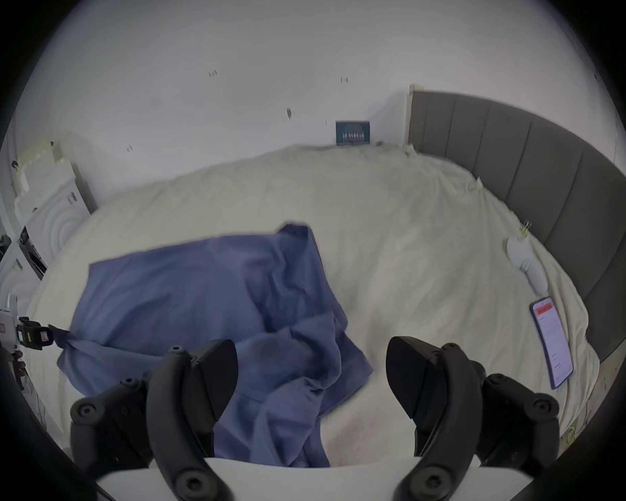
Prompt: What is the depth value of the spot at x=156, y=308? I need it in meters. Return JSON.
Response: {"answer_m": 0.234}

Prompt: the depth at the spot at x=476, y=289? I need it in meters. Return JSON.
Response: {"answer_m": 0.223}

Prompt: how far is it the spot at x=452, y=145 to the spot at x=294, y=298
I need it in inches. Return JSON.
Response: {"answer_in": 27.7}

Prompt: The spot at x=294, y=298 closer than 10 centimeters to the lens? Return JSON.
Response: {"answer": false}

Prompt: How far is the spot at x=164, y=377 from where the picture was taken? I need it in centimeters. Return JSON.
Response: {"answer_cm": 4.6}

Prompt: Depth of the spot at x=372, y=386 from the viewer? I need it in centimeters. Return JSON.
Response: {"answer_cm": 16.7}

